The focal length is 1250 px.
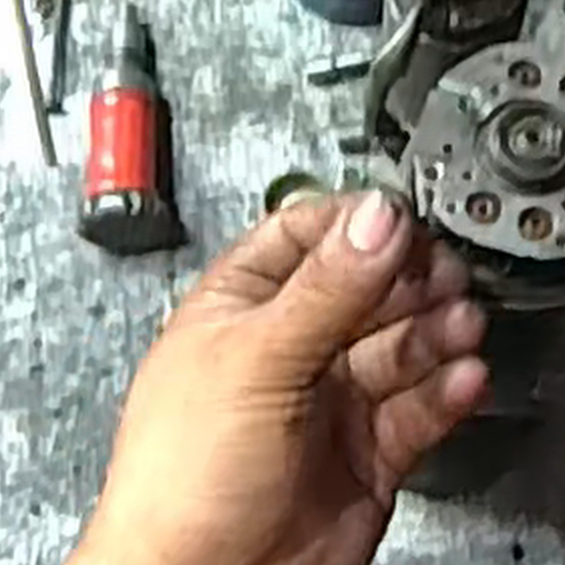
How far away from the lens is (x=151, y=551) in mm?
341

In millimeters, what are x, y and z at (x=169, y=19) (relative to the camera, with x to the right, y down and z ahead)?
(-69, -162, 767)

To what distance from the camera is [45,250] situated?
28.22 inches

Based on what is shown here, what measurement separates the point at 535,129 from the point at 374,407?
0.325 feet

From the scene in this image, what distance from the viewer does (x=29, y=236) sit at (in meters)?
0.720

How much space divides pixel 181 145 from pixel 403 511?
0.247 meters

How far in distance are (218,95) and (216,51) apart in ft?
0.103

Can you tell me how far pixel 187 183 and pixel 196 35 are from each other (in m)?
0.102

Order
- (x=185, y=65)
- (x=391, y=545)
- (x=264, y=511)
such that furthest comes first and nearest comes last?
(x=185, y=65)
(x=391, y=545)
(x=264, y=511)

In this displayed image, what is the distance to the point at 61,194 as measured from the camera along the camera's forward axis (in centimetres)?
72.8

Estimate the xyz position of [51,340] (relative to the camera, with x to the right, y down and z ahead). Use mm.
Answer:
(-126, 31, 697)

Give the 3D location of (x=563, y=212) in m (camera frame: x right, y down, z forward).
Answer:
(0.084, -0.021, 0.367)

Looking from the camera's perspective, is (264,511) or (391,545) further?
(391,545)

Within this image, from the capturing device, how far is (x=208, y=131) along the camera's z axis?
0.737m

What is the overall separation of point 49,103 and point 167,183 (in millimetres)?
91

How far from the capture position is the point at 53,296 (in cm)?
70.7

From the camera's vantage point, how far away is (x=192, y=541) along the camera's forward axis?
33.9cm

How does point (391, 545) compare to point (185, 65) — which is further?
point (185, 65)

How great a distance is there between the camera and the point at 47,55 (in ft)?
2.498

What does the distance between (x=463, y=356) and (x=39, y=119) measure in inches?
17.75

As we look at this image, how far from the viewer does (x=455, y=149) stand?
378mm

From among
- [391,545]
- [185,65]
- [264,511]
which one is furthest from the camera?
[185,65]
